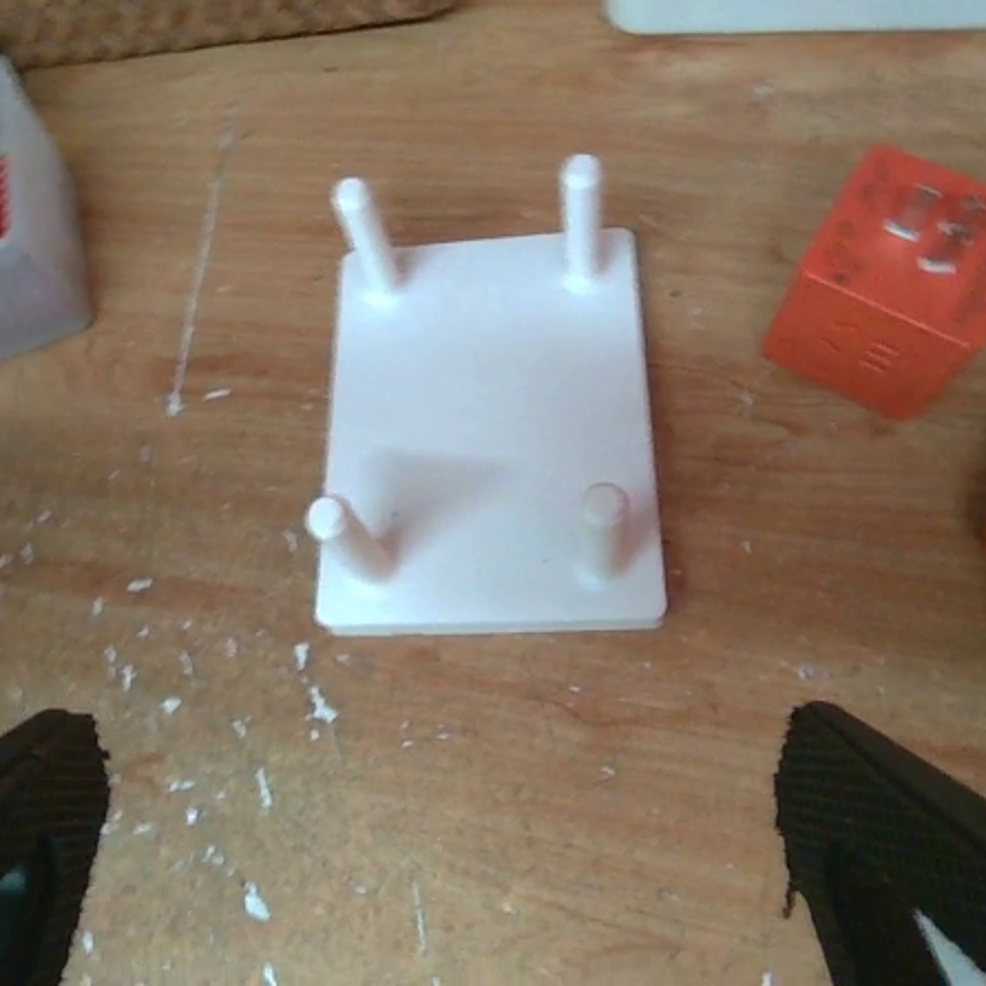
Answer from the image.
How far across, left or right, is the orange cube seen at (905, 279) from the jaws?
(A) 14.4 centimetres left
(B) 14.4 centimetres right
(B)

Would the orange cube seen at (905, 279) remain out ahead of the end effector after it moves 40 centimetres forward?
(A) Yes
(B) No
(B)

